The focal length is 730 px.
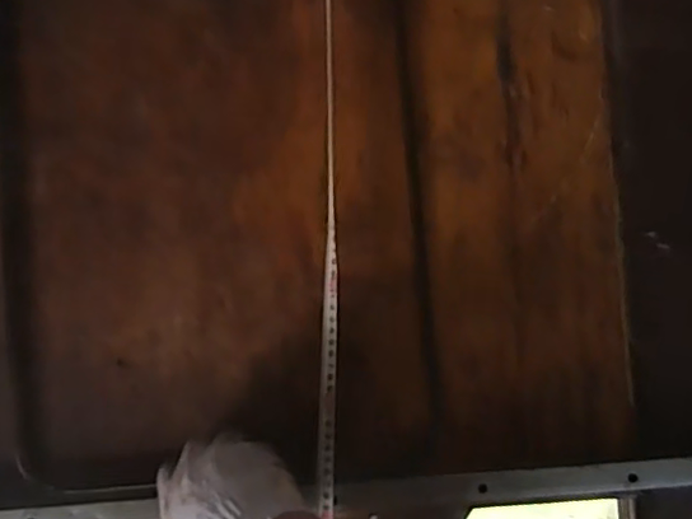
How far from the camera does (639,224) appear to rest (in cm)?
65.9

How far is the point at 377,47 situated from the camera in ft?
2.232

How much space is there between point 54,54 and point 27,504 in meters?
0.400

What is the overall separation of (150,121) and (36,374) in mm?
248

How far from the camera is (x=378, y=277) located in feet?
2.182

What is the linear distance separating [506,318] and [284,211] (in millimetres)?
224

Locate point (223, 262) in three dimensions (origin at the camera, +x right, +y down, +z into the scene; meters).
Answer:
(-0.109, 0.005, 0.663)

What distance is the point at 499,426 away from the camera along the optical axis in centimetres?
63.9

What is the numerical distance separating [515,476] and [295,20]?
451 mm

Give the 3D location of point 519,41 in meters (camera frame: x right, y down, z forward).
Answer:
(0.163, -0.200, 0.692)

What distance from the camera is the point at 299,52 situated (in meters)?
0.678

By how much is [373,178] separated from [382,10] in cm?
15.4

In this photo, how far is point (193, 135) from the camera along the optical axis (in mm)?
679

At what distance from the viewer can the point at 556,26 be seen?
688 millimetres

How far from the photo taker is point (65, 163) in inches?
26.67

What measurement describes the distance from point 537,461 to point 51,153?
51.6 cm

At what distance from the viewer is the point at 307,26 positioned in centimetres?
67.9

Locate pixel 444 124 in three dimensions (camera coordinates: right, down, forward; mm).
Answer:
(91, -121, 675)
